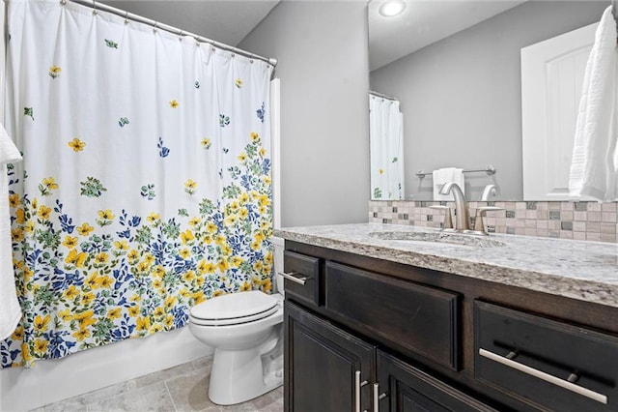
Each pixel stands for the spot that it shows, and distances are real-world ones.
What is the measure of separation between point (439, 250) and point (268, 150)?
1730mm

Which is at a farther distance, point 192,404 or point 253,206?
point 253,206

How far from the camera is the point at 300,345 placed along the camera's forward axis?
1071 mm

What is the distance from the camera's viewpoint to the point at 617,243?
2.78 feet

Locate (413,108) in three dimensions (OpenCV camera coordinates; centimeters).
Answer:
(47, -43, 141)

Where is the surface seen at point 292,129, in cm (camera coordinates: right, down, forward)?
(-11, -51, 211)

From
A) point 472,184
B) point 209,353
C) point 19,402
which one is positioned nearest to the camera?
point 472,184

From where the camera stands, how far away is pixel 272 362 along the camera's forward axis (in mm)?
1849

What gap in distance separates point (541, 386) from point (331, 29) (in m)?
1.80

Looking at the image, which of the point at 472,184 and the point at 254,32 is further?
the point at 254,32

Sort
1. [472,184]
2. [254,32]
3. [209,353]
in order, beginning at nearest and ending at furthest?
[472,184] → [209,353] → [254,32]

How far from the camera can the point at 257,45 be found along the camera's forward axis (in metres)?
2.50

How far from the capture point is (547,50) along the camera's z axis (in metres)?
1.00

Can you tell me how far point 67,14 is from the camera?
1.62 m

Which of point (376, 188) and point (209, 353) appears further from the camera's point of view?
point (209, 353)

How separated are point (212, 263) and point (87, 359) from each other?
81 cm

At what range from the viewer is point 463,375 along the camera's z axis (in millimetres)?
616

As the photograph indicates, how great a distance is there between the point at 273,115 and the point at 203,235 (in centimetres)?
97

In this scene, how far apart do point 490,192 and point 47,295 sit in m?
2.05

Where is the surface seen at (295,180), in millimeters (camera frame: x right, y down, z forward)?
(-86, -169, 2074)

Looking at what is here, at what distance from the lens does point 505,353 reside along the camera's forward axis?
544mm

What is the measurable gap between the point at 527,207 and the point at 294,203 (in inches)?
52.4

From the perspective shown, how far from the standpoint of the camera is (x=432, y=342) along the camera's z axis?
66cm
